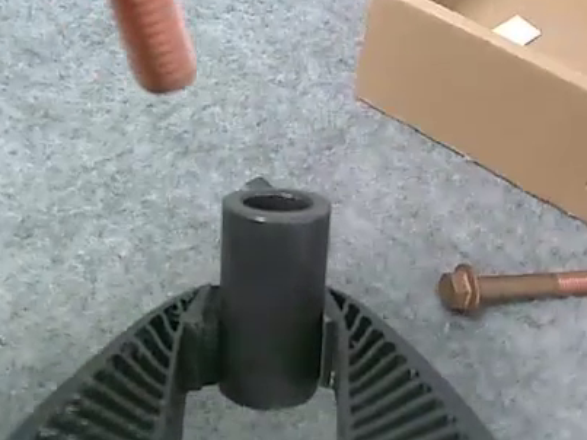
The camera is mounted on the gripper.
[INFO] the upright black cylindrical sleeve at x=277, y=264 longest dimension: 4.2 cm.
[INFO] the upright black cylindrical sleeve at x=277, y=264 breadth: 1.9 cm.
